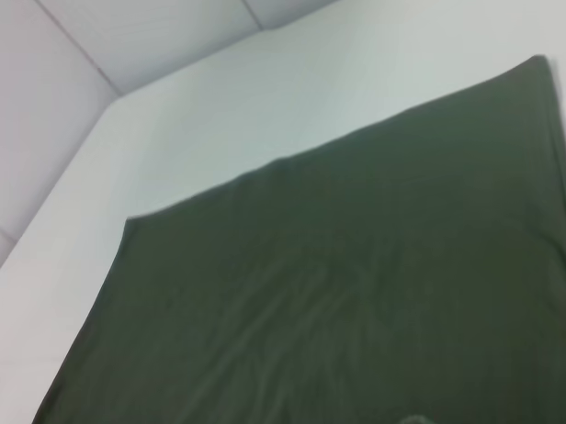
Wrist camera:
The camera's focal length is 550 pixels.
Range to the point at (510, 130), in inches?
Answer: 17.9
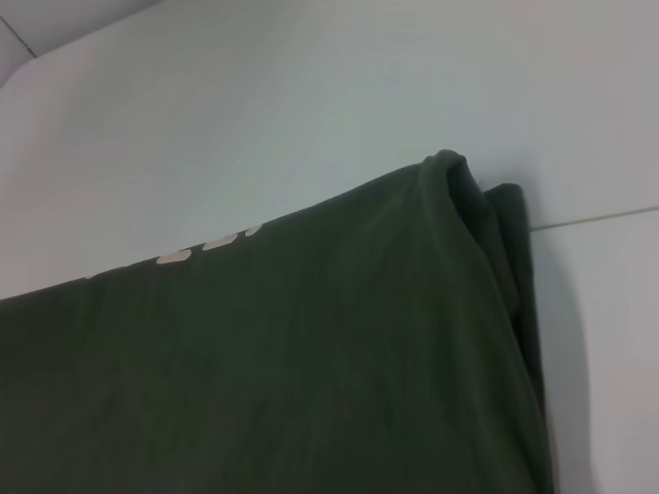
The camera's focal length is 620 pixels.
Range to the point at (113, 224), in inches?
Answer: 21.7
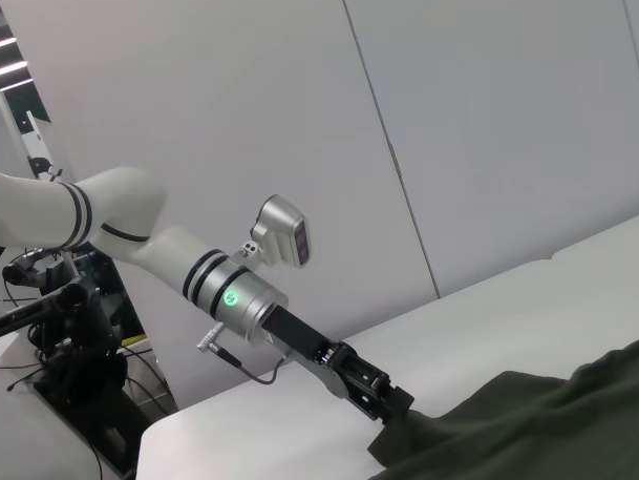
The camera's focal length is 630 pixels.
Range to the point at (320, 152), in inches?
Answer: 33.4
